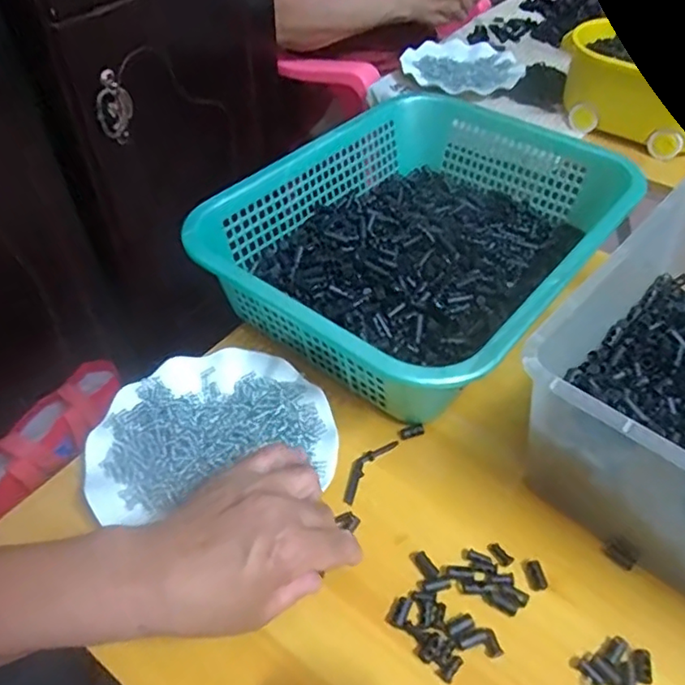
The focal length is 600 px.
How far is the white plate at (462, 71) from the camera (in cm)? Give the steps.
Opposite edges: (400, 65), (525, 68)
Physical span ≈ 19.9 cm
Span in the image = sqrt((525 - 400)^2 + (68 - 65)^2) = 125 px
Depth = focal length * physical span / span in the image = 600 * 19.9 / 125 = 95.5 cm
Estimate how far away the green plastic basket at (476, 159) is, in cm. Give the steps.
Opposite edges: (550, 129), (331, 377)
Physical span ≈ 32.9 cm
Span in the image = sqrt((550 - 331)^2 + (377 - 129)^2) = 331 px
Depth = focal length * physical span / span in the image = 600 * 32.9 / 331 = 59.6 cm
